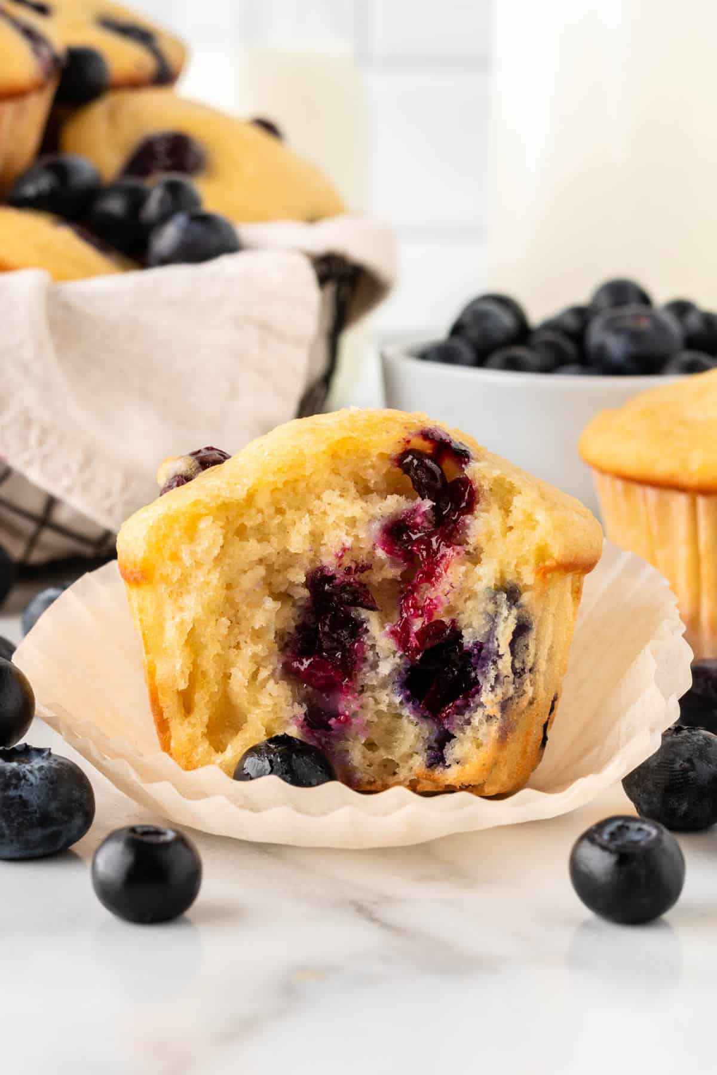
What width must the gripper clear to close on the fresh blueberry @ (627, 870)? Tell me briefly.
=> Edge to edge, the fresh blueberry @ (627, 870) spans 16 mm.
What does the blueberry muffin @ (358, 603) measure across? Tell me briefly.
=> To grasp the blueberry muffin @ (358, 603), the gripper must open about 70 mm.
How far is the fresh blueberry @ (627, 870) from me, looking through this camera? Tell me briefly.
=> The fresh blueberry @ (627, 870) sits 284 mm from the camera.
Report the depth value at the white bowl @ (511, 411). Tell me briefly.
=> The camera sees the white bowl @ (511, 411) at a depth of 460 mm.
